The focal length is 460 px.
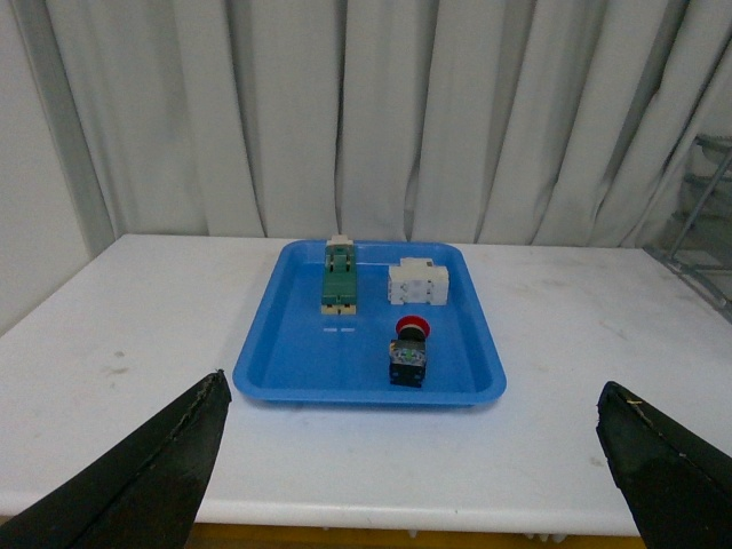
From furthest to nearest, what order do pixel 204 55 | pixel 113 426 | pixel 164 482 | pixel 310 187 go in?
pixel 310 187
pixel 204 55
pixel 113 426
pixel 164 482

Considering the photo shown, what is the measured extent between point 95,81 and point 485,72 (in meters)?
0.54

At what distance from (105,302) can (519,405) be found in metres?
0.53

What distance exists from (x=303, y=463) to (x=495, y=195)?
500 mm

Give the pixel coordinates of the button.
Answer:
(408,355)

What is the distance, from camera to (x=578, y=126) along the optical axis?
636mm

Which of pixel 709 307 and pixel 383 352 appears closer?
pixel 383 352

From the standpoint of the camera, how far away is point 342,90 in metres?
0.63

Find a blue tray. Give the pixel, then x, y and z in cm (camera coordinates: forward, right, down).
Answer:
[299, 355], at (51.5, -7.5, 8.3)

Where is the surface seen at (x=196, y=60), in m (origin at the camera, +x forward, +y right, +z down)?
(0.605, -0.226, -0.295)

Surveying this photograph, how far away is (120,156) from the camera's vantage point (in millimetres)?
691

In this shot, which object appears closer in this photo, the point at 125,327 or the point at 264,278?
the point at 125,327

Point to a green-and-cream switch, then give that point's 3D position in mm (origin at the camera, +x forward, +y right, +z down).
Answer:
[339, 276], at (593, -34, -7)

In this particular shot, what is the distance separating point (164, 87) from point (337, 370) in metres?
0.48

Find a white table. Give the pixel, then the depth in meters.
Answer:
(149,309), 0.588 meters

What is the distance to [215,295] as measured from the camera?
2.029ft

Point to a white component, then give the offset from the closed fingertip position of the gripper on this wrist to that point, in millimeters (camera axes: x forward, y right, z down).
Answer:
(416,283), offset (482, 56, -19)

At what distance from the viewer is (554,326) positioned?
57.2 centimetres

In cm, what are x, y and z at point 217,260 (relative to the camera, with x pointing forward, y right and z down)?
(70.4, -22.8, -3.3)

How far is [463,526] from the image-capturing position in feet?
1.16

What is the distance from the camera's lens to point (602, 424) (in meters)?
0.10

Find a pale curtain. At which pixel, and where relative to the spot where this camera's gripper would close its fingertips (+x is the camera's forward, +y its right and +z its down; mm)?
[286,113], offset (539, -120, -257)

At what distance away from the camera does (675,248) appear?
713mm
